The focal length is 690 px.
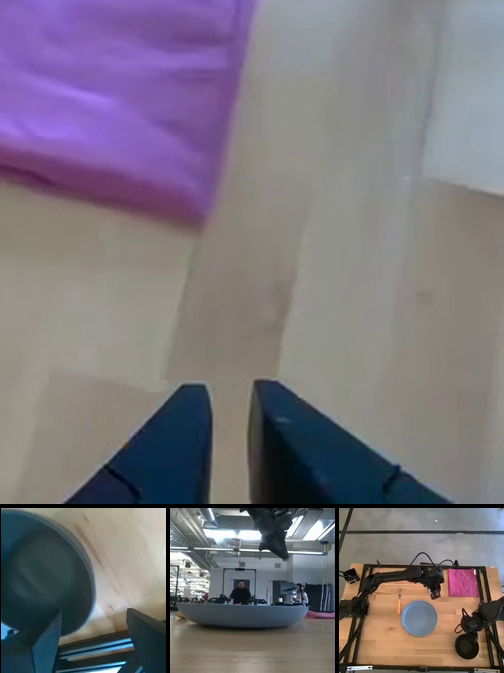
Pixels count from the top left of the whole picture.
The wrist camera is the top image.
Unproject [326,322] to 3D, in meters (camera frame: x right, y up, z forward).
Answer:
(0.032, -0.032, 0.311)

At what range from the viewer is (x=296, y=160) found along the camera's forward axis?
1.099 ft

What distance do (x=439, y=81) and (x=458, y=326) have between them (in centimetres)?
12.3

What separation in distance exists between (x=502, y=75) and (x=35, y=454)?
0.29 metres

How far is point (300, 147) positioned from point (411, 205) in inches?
2.29

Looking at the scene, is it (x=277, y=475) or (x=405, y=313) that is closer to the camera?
(x=277, y=475)

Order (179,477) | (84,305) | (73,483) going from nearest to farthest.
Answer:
(179,477)
(73,483)
(84,305)

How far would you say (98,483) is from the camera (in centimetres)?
6.7

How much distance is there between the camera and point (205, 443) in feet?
0.26

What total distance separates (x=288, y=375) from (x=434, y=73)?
0.17 metres

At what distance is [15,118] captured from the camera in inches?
12.07

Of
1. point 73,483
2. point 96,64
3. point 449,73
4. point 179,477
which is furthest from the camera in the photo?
point 449,73

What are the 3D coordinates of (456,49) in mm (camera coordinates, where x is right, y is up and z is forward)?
(100, 100, 364)

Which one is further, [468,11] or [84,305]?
[468,11]

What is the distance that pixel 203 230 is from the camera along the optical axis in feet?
1.04

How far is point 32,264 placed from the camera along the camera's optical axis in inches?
11.96

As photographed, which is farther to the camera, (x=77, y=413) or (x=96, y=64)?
(x=96, y=64)

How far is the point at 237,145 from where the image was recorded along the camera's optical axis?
1.096ft

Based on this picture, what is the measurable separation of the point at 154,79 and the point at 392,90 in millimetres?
117

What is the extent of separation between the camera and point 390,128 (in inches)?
13.61

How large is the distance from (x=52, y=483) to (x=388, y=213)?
19.3 centimetres

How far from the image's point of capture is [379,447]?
0.29 metres

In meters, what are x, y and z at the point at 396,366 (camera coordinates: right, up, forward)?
(0.062, -0.051, 0.308)
